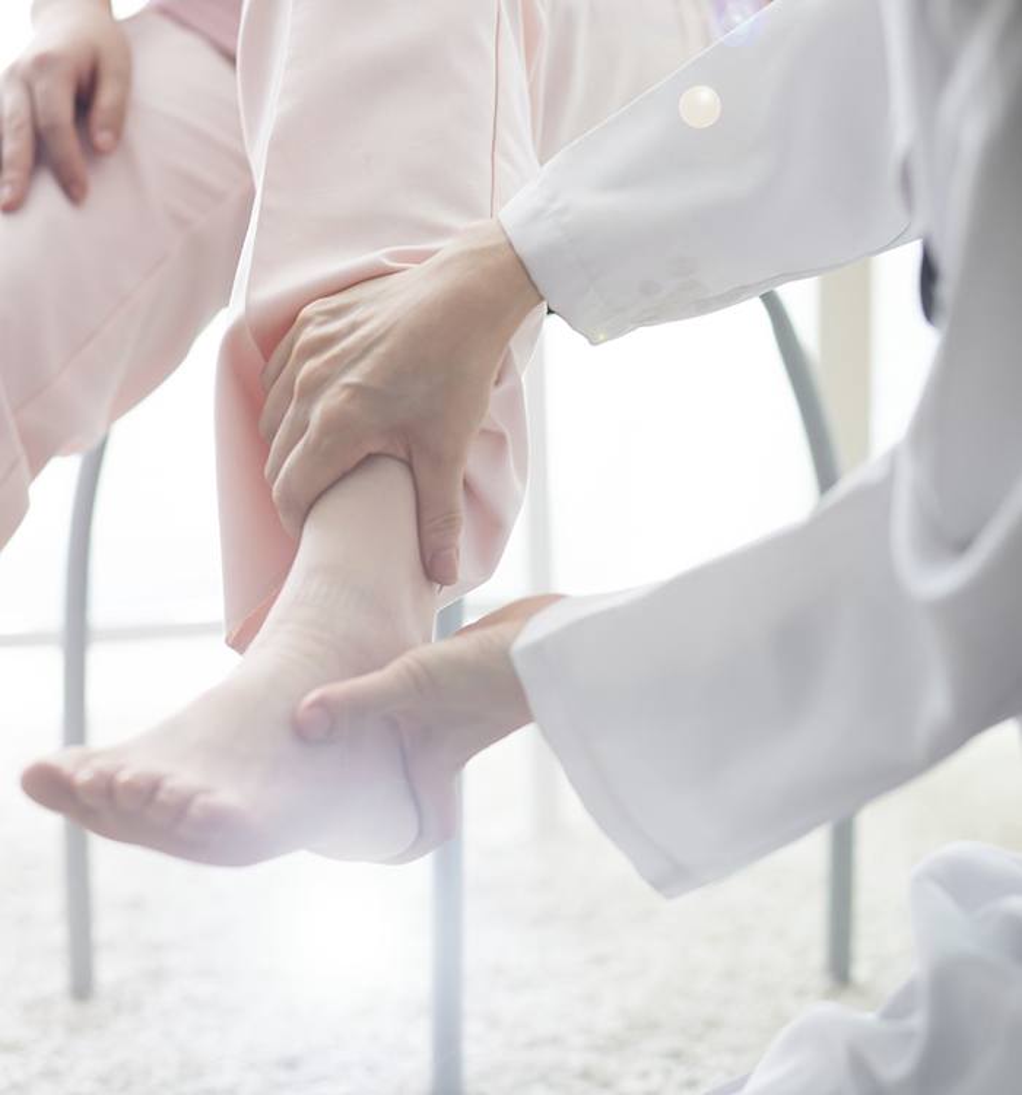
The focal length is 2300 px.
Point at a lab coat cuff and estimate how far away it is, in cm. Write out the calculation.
Location: (573, 739)
Edges: (535, 616), (663, 894)
Apparent size = sqrt((663 - 535)**2 + (894 - 616)**2) = 306 px
Actual size ~ 15.5 cm
Distance from the camera = focal length * actual size / apparent size = 2300 * 15.5 / 306 = 116.5 cm
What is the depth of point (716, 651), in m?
1.14
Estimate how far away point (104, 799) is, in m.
1.22
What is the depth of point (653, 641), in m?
1.15
